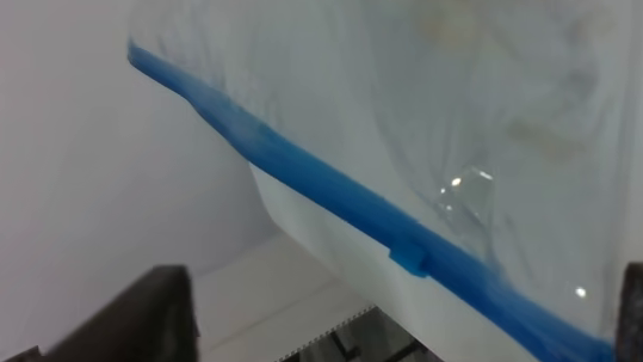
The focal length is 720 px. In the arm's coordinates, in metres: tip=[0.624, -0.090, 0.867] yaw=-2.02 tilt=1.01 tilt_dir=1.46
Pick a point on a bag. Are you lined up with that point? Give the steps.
Bag: at (477, 43)
Spot straight below the gripper: right of the picture
Gap right in the picture ≈ -0.138 m
Gap up in the picture ≈ -0.068 m
Picture right, in the arm's axes = (cos(yaw), sin(yaw)) = (cos(-2.02), sin(-2.02)) = (-0.434, -0.901)
Picture up, in the arm's axes = (-sin(yaw), cos(yaw)) = (0.901, -0.434)
Move = gap right · picture right + gap up · picture up = -0.138 · (-0.434, -0.901) + (-0.068) · (0.901, -0.434) = (-0.001, 0.154) m
Target = tip + move = (0.624, -0.090) + (-0.001, 0.154) = (0.623, 0.064) m
Length of the move = √((-0.001)² + 0.154²) = 0.154 m
Lined up (within 0.02 m)? 0.154 ≥ 0.02, so no
